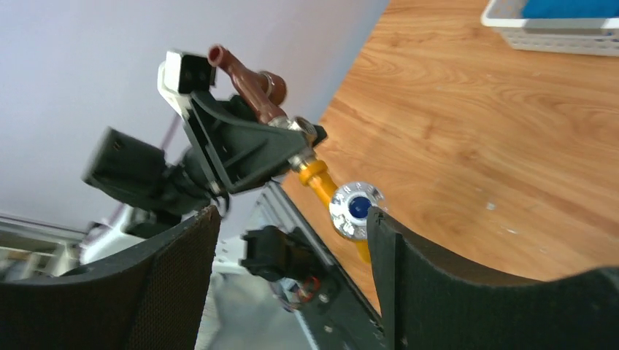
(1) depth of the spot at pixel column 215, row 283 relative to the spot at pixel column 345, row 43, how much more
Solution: 15.8 cm
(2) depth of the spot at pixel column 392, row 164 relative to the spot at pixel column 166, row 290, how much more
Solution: 48.0 cm
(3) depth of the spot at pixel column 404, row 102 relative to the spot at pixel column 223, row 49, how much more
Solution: 30.7 cm
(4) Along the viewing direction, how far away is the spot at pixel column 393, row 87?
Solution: 63.3 cm
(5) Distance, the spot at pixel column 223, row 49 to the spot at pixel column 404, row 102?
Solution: 40.5 cm
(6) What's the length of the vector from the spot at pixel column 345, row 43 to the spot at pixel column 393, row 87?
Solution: 21.7 cm
